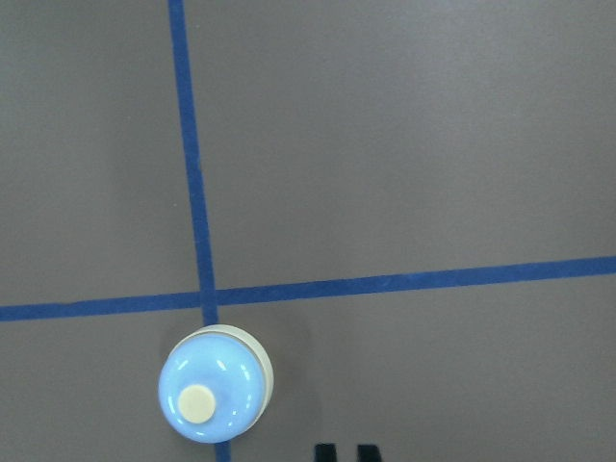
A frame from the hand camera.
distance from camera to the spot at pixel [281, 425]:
27 cm.
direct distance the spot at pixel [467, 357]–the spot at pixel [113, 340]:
22 cm.
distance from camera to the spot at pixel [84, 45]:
29 cm.
